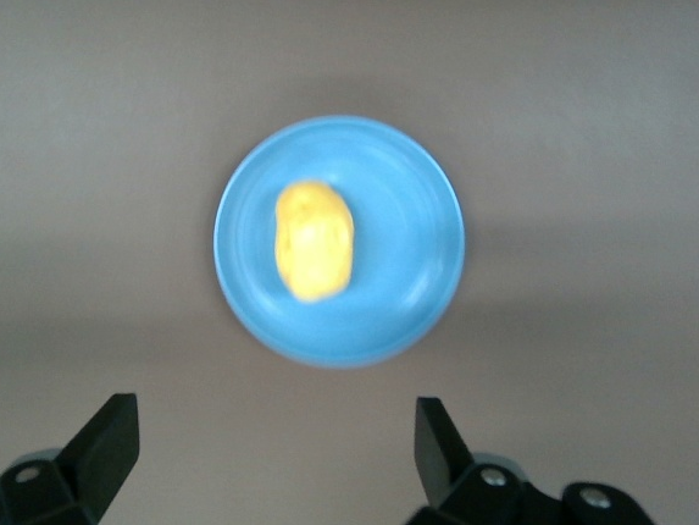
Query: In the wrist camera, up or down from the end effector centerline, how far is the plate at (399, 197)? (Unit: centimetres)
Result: up: 6
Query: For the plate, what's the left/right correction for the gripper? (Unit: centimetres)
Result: right: 8
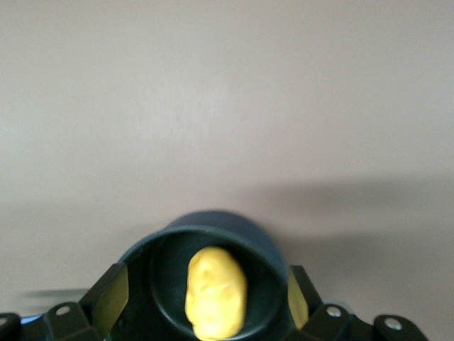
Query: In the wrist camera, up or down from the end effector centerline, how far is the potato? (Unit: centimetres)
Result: down: 6
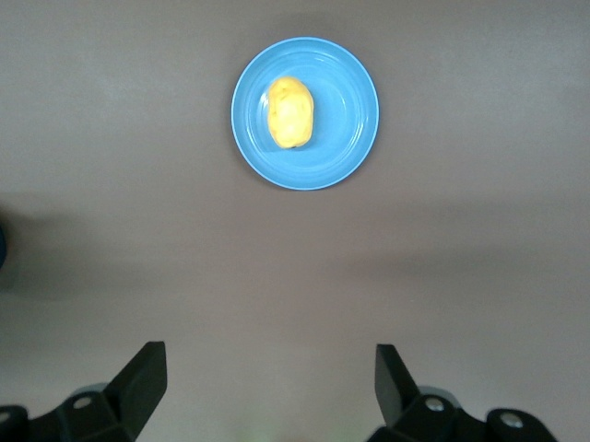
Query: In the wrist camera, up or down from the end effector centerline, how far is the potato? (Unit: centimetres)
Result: up: 18
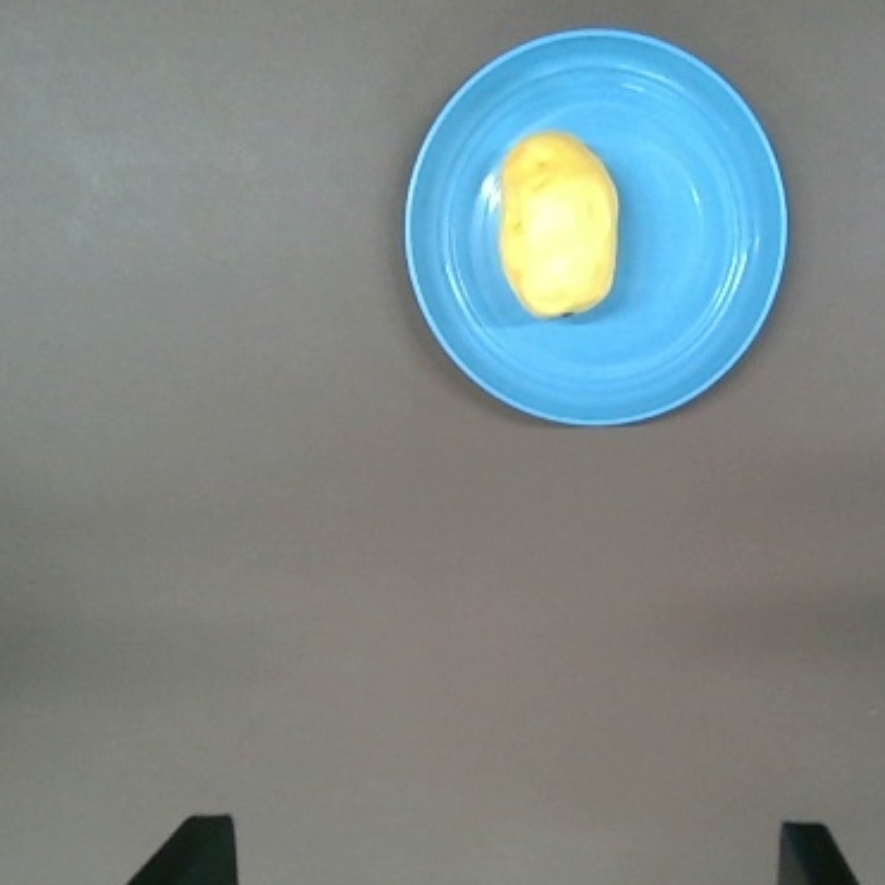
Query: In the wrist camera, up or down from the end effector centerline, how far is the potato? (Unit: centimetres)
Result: up: 18
